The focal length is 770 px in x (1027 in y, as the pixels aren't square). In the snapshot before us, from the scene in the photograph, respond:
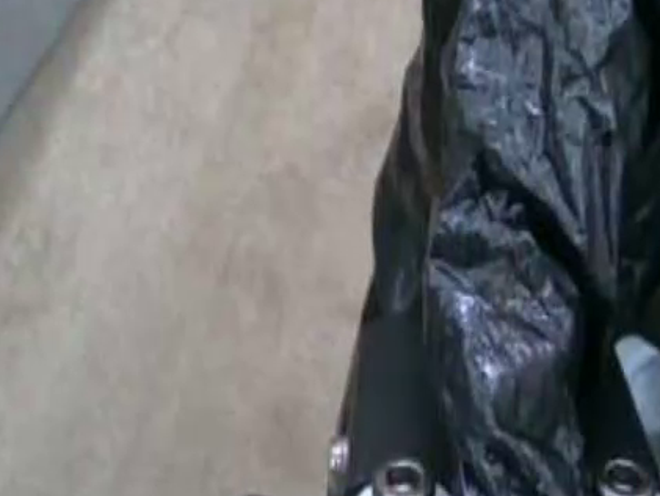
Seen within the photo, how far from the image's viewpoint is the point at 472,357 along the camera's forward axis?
102 millimetres

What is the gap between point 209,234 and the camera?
53.3 cm

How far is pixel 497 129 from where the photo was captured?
112 millimetres

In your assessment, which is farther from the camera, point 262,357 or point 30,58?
point 30,58

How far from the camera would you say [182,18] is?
61.2 centimetres

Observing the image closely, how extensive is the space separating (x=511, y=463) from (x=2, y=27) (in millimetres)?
506

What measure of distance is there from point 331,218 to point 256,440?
0.422 ft

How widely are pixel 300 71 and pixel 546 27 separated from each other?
18.90 inches

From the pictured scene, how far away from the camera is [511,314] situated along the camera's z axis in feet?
0.341

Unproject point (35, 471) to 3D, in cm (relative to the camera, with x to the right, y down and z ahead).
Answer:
(-17.3, 9.9, 46.8)

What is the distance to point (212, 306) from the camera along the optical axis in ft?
1.673

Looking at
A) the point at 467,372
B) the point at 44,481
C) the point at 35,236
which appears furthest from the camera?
the point at 35,236

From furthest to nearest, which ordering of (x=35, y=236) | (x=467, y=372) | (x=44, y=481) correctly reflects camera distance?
(x=35, y=236), (x=44, y=481), (x=467, y=372)

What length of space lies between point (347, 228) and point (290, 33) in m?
0.142

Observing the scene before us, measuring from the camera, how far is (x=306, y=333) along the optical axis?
1.633 feet

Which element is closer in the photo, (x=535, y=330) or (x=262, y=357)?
(x=535, y=330)

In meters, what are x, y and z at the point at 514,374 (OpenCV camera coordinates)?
(0.025, 0.013, 0.100)

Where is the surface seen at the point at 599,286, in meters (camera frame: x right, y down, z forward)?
(0.038, 0.004, 0.105)

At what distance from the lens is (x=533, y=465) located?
3.79 inches

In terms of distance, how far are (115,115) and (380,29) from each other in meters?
0.204

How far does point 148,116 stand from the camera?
1.886 ft

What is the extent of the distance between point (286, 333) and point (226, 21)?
0.211 m

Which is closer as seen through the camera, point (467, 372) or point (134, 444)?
point (467, 372)
